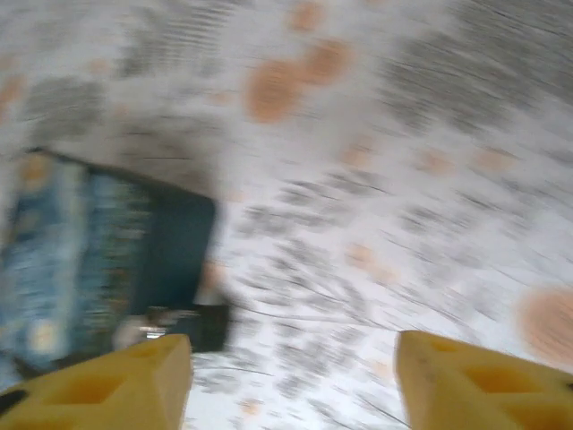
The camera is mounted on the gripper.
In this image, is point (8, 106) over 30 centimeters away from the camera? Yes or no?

yes

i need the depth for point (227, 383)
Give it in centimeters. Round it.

Looks like 25 centimeters.

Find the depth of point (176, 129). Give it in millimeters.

I'd estimate 282 millimeters.

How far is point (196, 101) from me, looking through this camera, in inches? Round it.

Point (196, 101) sits about 11 inches away.

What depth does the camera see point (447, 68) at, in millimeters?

The depth is 200 millimeters.

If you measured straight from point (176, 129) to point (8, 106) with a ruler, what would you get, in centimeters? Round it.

roughly 26 centimeters

